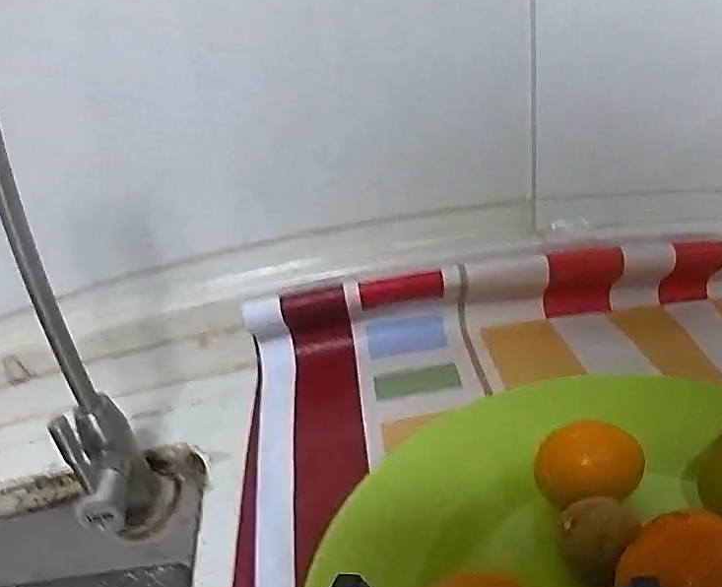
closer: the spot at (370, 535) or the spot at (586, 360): the spot at (370, 535)
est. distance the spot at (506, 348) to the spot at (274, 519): 0.146 m
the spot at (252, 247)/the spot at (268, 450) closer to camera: the spot at (268, 450)
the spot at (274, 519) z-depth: 0.224 m
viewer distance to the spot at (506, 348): 0.300 m
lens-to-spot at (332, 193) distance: 0.306 m
